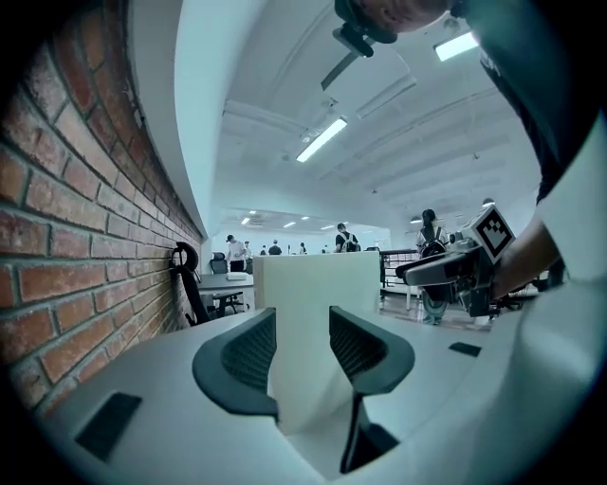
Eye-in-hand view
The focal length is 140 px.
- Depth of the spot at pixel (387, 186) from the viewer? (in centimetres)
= 424.8
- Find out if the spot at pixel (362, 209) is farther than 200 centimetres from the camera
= Yep
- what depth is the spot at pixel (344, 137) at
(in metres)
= 2.505
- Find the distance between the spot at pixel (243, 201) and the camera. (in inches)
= 116.0
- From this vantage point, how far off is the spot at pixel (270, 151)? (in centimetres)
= 256.7
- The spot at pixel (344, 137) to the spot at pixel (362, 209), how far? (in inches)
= 112.6
